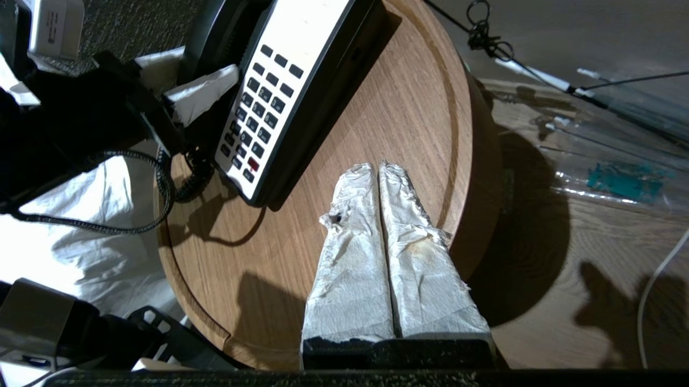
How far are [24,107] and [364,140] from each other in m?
0.25

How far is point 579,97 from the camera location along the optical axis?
0.57m

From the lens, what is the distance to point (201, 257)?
40.4 cm

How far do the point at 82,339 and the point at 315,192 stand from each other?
45.6 centimetres

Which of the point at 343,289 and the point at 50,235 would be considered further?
the point at 50,235

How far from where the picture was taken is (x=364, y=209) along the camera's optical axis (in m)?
0.10

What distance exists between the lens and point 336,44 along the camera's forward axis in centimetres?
27.1

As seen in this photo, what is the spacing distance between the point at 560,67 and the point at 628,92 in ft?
0.34

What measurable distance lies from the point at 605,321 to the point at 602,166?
311mm

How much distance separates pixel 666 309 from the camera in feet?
2.07

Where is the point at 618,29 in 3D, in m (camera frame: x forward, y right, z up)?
(0.432, 0.347, 0.211)

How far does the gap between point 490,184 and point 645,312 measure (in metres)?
0.64

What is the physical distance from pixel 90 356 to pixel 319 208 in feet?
1.54

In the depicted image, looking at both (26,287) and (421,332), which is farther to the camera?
(26,287)

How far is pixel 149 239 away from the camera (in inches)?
25.95

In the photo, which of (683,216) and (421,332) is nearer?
(421,332)

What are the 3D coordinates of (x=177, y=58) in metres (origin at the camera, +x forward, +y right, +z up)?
(0.326, -0.161, 0.130)

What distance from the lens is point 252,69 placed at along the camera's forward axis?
0.32 metres

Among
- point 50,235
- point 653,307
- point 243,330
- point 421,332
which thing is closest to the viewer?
point 421,332

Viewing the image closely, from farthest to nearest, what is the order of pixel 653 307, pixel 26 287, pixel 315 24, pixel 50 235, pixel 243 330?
pixel 653 307, pixel 50 235, pixel 26 287, pixel 243 330, pixel 315 24

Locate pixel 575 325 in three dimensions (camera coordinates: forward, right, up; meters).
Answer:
(0.707, 0.477, -0.271)

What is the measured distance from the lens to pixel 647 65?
484 mm

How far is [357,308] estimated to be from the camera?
7.3 cm
